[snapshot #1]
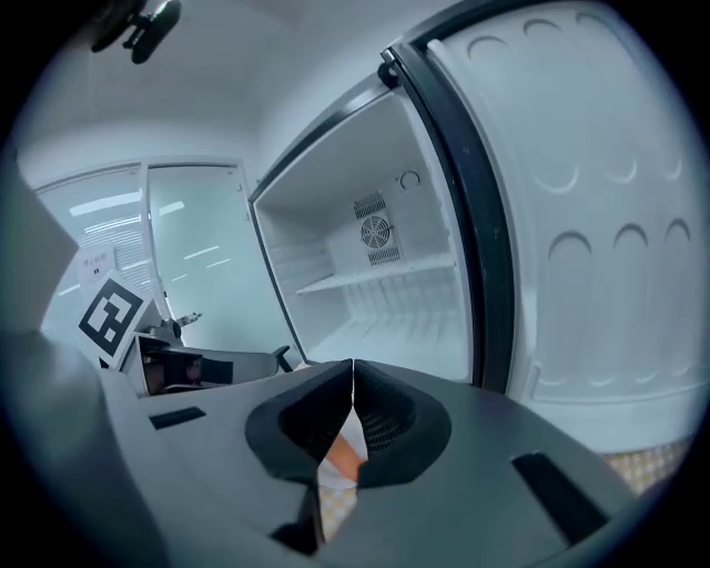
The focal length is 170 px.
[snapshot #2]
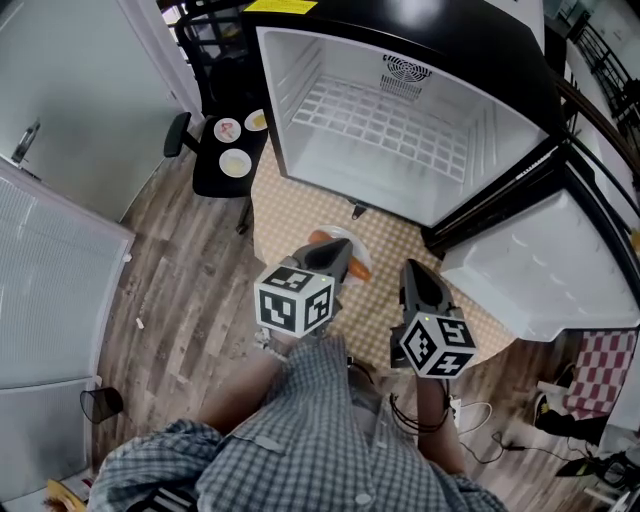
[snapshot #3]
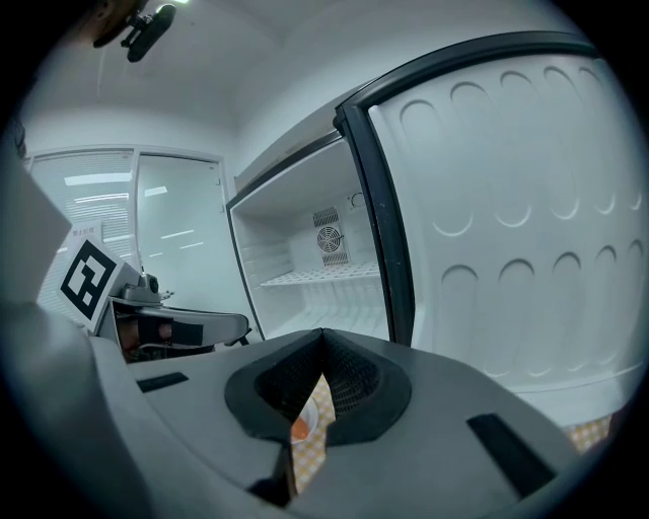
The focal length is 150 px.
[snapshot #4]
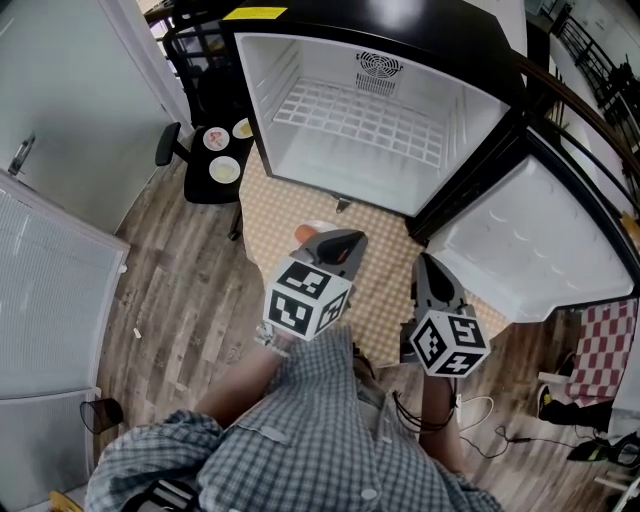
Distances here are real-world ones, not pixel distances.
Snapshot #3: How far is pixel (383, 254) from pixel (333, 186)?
About 29 centimetres.
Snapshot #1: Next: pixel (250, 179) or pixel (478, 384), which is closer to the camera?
Pixel (478, 384).
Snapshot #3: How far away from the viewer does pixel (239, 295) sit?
About 158 centimetres.
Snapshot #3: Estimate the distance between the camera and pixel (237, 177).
About 163 centimetres.
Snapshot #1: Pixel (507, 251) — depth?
About 10 centimetres.
